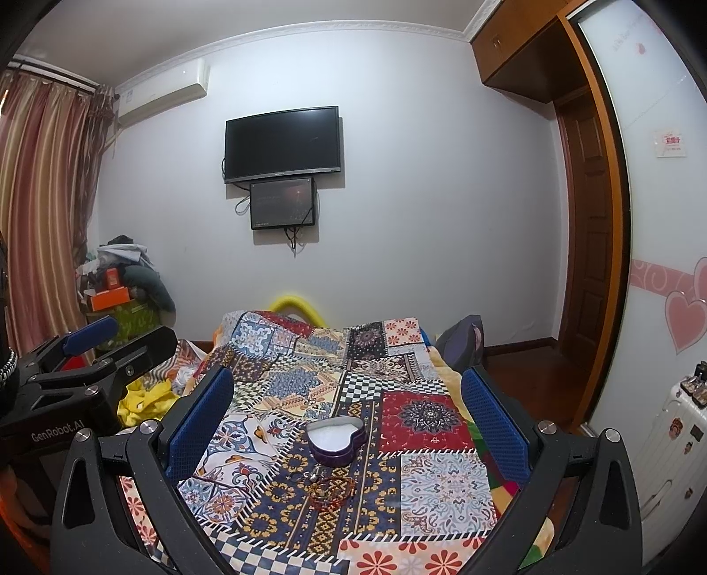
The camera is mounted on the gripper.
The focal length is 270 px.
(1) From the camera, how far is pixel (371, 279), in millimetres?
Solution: about 1665 millimetres
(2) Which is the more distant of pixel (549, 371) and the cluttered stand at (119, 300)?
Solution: pixel (549, 371)
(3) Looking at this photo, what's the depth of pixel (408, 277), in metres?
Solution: about 1.66 metres
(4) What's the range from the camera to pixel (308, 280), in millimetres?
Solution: about 1667 millimetres
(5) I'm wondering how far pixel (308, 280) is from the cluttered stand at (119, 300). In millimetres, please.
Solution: about 1236 millimetres
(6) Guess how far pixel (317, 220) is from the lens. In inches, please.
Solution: about 62 inches
